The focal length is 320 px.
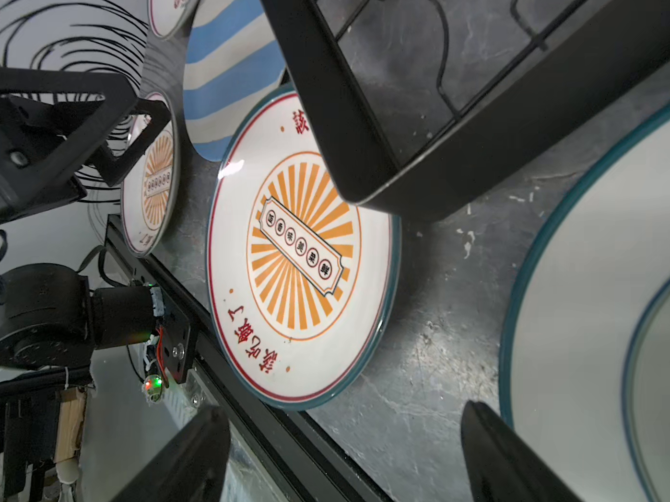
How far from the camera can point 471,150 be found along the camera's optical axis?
92mm

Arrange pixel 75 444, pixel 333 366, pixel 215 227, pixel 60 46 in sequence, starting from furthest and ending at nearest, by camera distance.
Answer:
pixel 75 444, pixel 60 46, pixel 215 227, pixel 333 366

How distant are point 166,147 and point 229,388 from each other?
298mm

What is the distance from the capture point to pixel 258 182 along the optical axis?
26.6cm

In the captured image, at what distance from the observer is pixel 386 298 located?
154mm

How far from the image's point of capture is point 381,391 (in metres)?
0.185

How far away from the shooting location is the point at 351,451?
0.654ft

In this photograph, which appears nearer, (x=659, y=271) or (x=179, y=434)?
(x=179, y=434)

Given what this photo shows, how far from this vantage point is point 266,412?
0.258 metres

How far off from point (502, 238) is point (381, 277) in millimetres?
60

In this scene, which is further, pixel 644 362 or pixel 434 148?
pixel 644 362

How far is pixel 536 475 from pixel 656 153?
0.307ft

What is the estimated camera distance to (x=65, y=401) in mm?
647

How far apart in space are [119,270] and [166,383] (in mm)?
291

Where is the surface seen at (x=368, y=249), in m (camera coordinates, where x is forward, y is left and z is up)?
(0.187, -0.019, 0.001)

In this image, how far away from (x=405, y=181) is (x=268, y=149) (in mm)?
182

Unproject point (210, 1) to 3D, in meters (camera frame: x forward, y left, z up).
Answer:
(0.340, 0.134, 0.253)

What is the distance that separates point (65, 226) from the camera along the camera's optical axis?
0.583 metres

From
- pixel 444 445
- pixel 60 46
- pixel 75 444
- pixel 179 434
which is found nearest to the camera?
pixel 179 434

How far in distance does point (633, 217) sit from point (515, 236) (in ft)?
0.137

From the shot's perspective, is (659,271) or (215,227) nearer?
(659,271)

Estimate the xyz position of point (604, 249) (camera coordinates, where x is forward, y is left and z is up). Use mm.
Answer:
(105, -90, 1)

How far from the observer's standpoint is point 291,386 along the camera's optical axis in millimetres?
212
